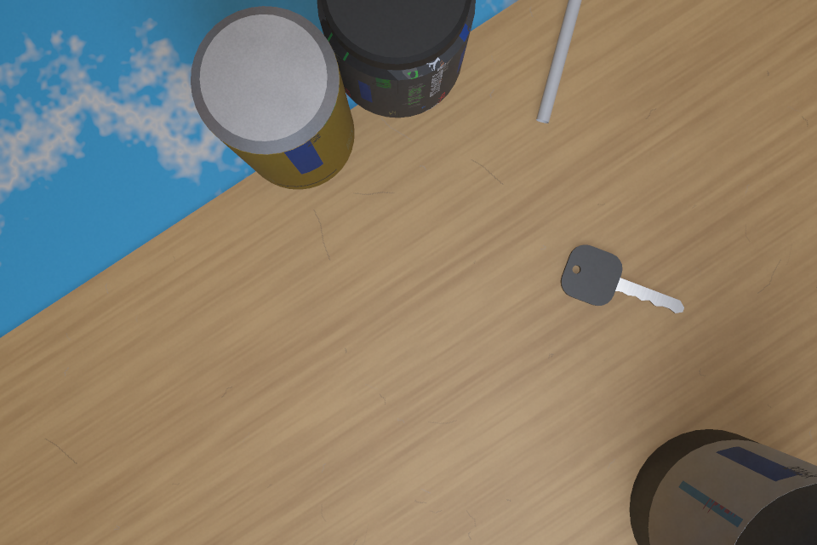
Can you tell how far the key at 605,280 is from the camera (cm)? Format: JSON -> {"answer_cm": 51.5}
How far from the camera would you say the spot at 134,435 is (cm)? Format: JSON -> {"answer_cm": 51.5}
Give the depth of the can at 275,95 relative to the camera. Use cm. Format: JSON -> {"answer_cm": 38.5}
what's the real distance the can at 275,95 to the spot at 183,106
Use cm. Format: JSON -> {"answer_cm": 15.0}
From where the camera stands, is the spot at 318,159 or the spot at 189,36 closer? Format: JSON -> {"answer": "spot at 318,159"}
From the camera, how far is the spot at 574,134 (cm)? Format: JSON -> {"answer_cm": 52.0}
